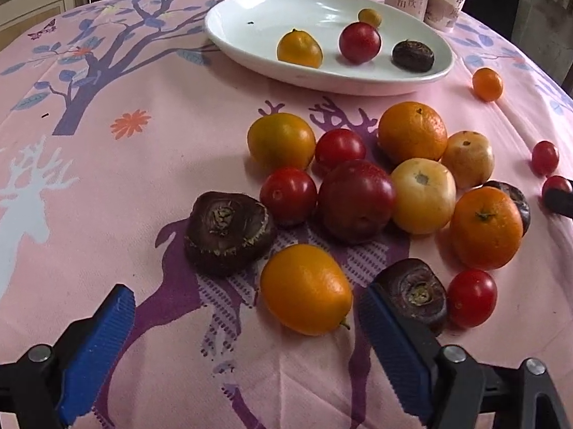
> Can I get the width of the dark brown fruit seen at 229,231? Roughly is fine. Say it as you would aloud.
four centimetres
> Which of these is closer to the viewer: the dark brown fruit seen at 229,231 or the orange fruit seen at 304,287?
the orange fruit
